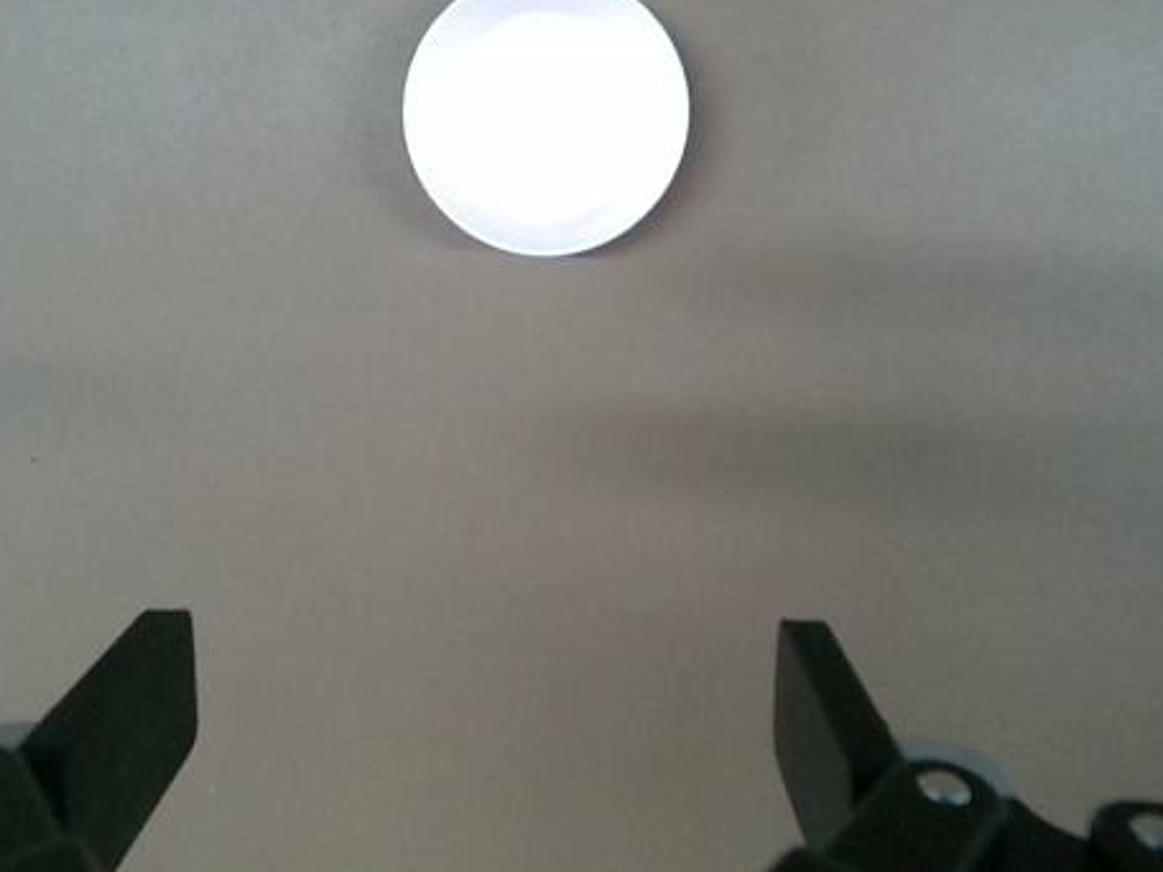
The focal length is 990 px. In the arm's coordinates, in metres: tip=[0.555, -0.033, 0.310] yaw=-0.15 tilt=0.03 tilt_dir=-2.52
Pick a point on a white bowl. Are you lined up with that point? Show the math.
White bowl: pixel (544, 87)
Where the gripper would land: (542, 360)
Error right in the image ≈ 0.004 m
Error up in the image ≈ 0.128 m
Image right, in the arm's axes = (cos(yaw), sin(yaw)) = (cos(-0.15), sin(-0.15)) = (0.989, -0.149)
Image up, in the arm's axes = (-sin(yaw), cos(yaw)) = (0.149, 0.989)
Move = error right · image right + error up · image up = 0.004 · (0.989, -0.149) + 0.128 · (0.149, 0.989) = (0.023, 0.126) m
New position = tip + move = (0.555, -0.033) + (0.023, 0.126) = (0.578, 0.093) m
Length of the move = √(0.023² + 0.126²) = 0.128 m
Lined up (within 0.02 m)? 0.128 ≥ 0.02, so no
